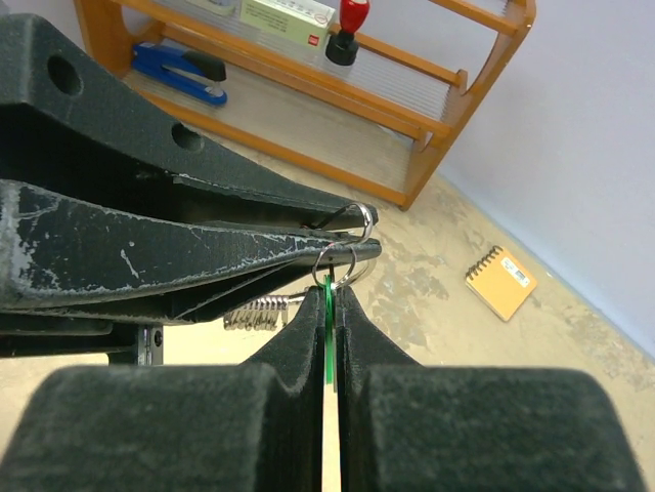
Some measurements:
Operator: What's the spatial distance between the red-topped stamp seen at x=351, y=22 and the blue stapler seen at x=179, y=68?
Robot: 28.4 centimetres
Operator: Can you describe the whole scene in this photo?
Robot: A dark, scuffed tool with metal wire loops and a spring reaches in from the left, near the gripper's dark jaws at the bottom. Behind it, a wooden rack holds several office items, and a small notebook lies on a pale, mottled surface beside a light wall.
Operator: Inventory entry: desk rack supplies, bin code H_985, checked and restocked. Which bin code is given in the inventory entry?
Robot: H_985
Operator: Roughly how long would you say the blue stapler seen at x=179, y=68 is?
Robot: 14.1 centimetres
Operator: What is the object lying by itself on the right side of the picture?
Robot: A spiral notebook
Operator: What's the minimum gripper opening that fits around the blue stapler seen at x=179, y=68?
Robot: 6.3 centimetres
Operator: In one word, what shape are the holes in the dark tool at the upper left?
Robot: Round
